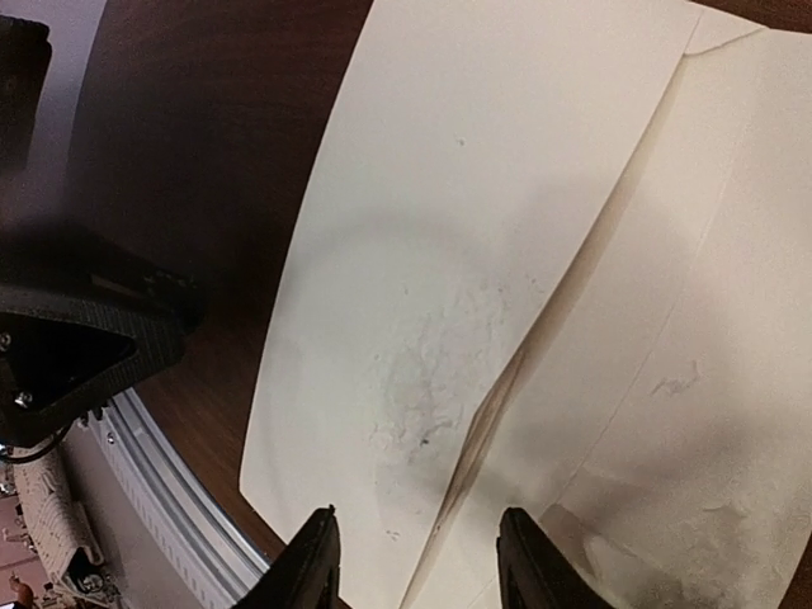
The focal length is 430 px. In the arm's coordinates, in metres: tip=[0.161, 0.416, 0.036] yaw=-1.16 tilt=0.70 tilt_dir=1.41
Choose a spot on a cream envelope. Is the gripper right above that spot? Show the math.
Cream envelope: pixel (489, 121)
Going straight down, the gripper lands at: (466, 495)
Offset right in the picture ~ 0.009 m
Offset up in the picture ~ 0.098 m
Picture right, in the arm's axes = (cos(yaw), sin(yaw)) = (cos(-1.16), sin(-1.16)) = (0.399, -0.917)
Picture up, in the arm's axes = (-sin(yaw), cos(yaw)) = (0.917, 0.399)
Move = offset right * picture right + offset up * picture up = 0.009 * (0.399, -0.917) + 0.098 * (0.917, 0.399) = (0.093, 0.031) m
Target = tip + move = (0.161, 0.416) + (0.093, 0.031) = (0.254, 0.447) m
Length of the move = sqrt(0.093**2 + 0.031**2) = 0.098 m
Lined up (within 0.02 m)? 0.098 >= 0.02, so no
